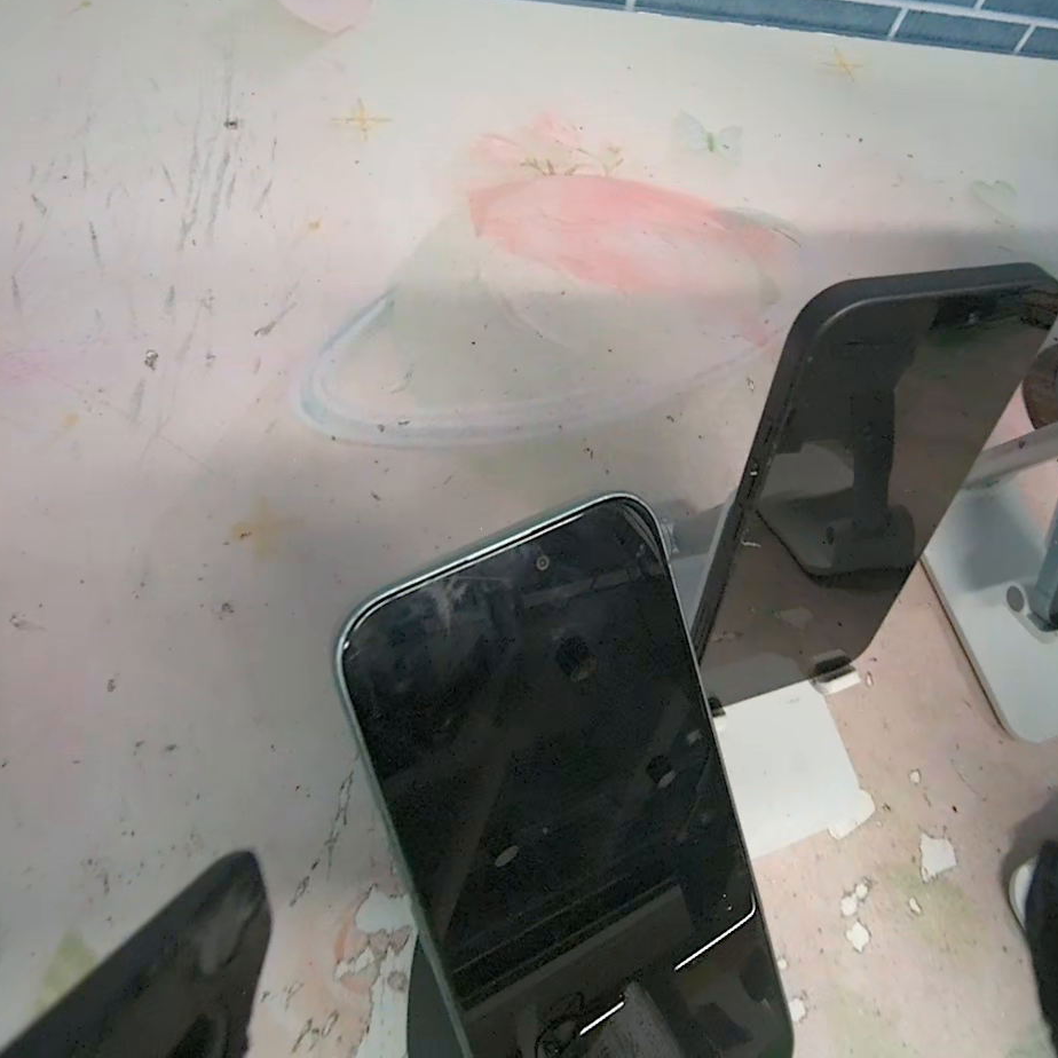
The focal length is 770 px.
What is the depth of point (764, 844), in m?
0.263
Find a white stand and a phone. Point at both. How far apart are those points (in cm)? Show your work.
White stand: at (1049, 673), depth ≈ 32.6 cm
Phone: at (514, 673), depth ≈ 15.2 cm
Difference across the image ≈ 20.4 cm
Depth difference = 32.6 - 15.2 = 17.4 cm
Total distance = √(difference across the image² + depth difference²) = √(20.4² + 17.4²) = 26.8 cm
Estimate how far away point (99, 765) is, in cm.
23.5
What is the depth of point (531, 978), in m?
0.153
